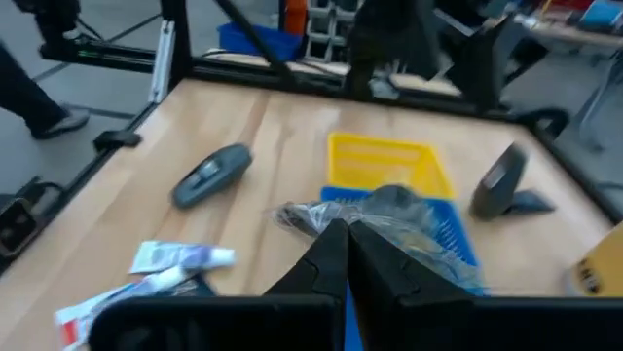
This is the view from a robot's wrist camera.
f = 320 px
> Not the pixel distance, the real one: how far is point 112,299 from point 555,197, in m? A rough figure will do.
Approximately 0.61 metres
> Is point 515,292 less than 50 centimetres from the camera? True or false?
True
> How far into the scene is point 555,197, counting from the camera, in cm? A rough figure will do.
Approximately 49 centimetres
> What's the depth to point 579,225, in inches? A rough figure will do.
Approximately 18 inches
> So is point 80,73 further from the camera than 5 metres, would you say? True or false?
False
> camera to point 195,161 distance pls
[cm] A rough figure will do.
Approximately 45 centimetres
